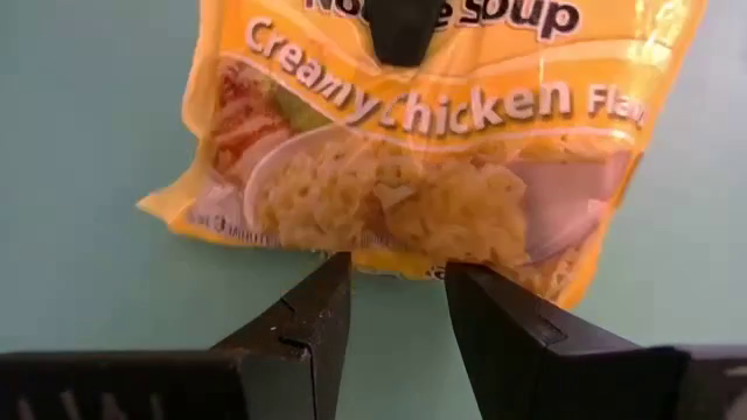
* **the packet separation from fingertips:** 36 millimeters
